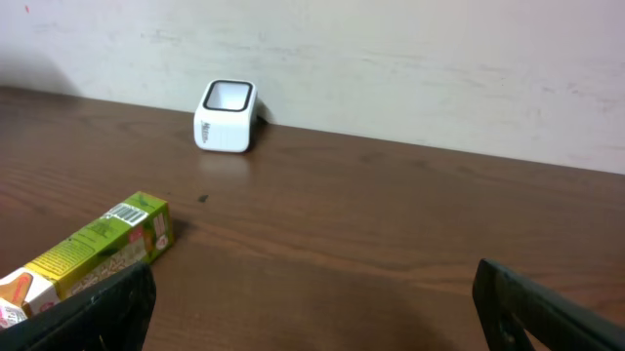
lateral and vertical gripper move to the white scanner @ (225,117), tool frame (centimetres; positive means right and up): (-13.2, -5.1)
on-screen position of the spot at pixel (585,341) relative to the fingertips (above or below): below
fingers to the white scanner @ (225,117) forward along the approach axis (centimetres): 40.4
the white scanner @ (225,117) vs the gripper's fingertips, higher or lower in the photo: higher
